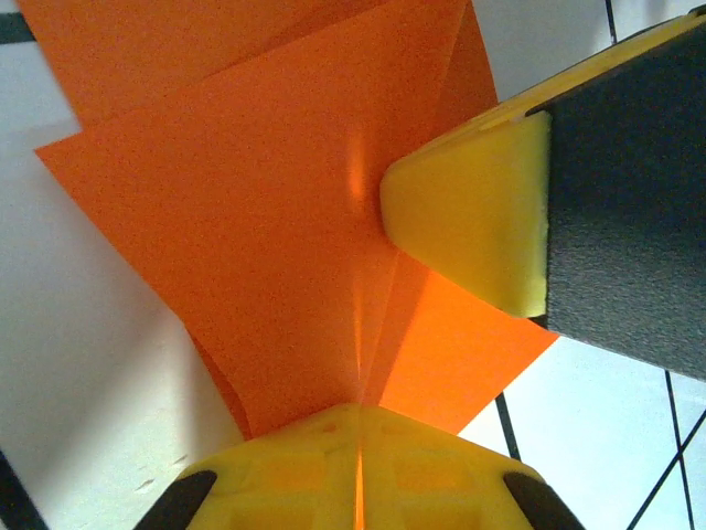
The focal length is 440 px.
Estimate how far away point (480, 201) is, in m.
0.07
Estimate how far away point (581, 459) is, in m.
0.15
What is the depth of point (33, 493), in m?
0.06
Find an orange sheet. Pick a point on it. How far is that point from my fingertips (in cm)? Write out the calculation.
Where the fingertips would meet: at (357, 426), depth ≈ 9.4 cm
Orange sheet: at (234, 188), depth ≈ 7.9 cm
Ahead = object depth - fingertip depth = 7.9 - 9.4 = -1.5 cm
Right of the fingertips ≈ -2.3 cm
Down from the fingertips ≈ -4.9 cm
Distance = sqrt(ahead^2 + right^2 + down^2) = sqrt((-1.5)^2 + (-2.3)^2 + (-4.9)^2) = 5.6 cm
